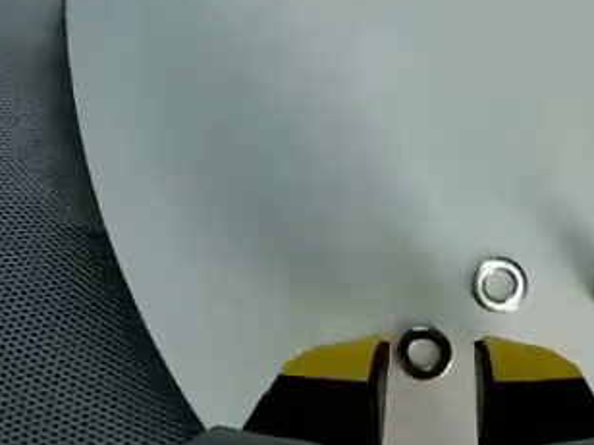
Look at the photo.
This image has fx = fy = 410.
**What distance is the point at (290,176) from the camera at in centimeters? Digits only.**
15.8

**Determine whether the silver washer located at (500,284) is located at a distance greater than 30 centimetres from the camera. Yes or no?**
No

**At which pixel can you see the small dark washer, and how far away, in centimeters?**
(425,351), 13.4 centimetres

